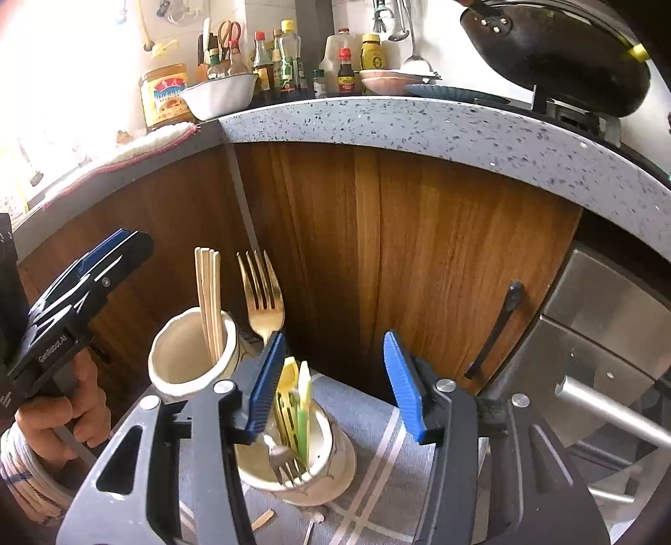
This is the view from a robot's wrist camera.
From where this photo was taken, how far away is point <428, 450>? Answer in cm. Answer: 21.8 cm.
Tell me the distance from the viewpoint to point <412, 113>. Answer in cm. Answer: 15.0 cm.
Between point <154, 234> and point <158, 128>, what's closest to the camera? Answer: Point <154, 234>.
